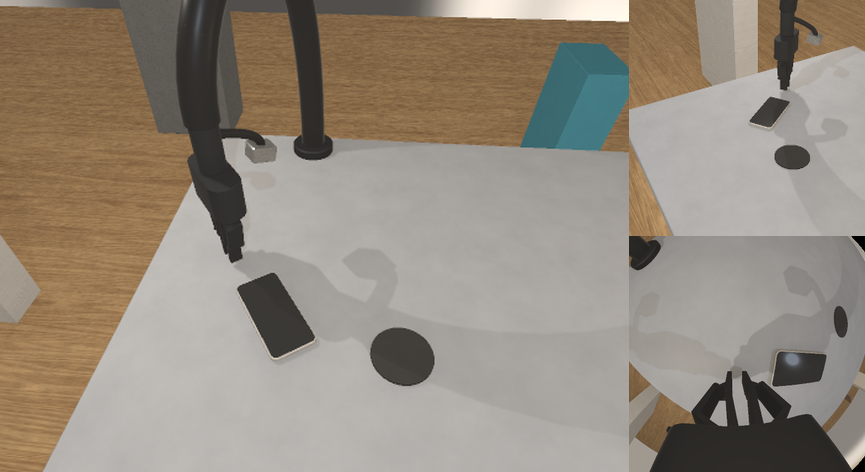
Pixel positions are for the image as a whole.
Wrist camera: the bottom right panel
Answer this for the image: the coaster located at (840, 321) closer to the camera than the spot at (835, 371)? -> Yes.
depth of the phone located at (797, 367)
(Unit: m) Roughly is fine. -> Approximately 0.19 meters.
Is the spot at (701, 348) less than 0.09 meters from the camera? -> No.
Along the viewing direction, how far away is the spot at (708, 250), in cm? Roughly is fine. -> Approximately 12 centimeters.
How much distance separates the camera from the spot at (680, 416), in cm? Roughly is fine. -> Approximately 112 centimeters.
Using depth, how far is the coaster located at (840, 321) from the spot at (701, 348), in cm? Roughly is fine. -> Approximately 35 centimeters.
